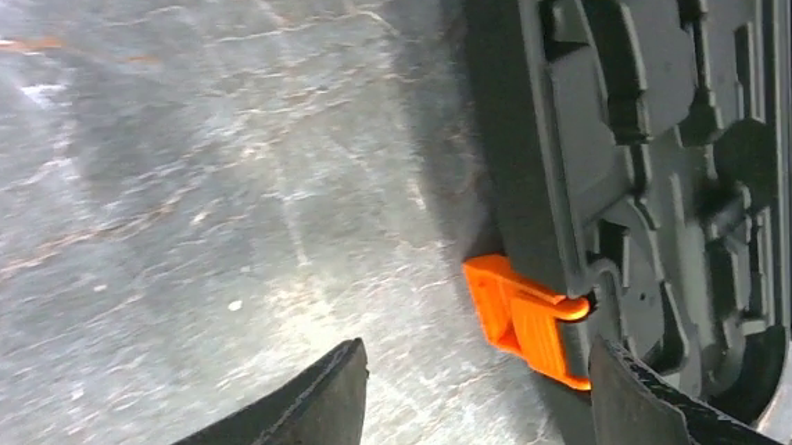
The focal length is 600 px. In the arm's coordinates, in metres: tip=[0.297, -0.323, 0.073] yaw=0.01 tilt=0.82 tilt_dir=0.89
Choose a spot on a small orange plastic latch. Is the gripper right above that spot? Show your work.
Small orange plastic latch: at (529, 322)
Spot straight below the gripper: (373, 294)
Offset right in the image: about 0.039 m
Offset up in the image: about -0.007 m
Image right, in the arm's axes = (cos(yaw), sin(yaw)) = (cos(0.01), sin(0.01)) = (1.000, 0.010)
Image up, in the arm's axes = (-sin(yaw), cos(yaw)) = (-0.010, 1.000)
Move = offset right * image right + offset up * image up = 0.039 * (1.000, 0.010) + (-0.007) * (-0.010, 1.000) = (0.039, -0.007) m
New position = tip + move = (0.297, -0.323) + (0.039, -0.007) = (0.336, -0.330) m
Length of the move = sqrt(0.039^2 + (-0.007)^2) = 0.040 m
Lined up (within 0.02 m)? 0.040 >= 0.02, so no
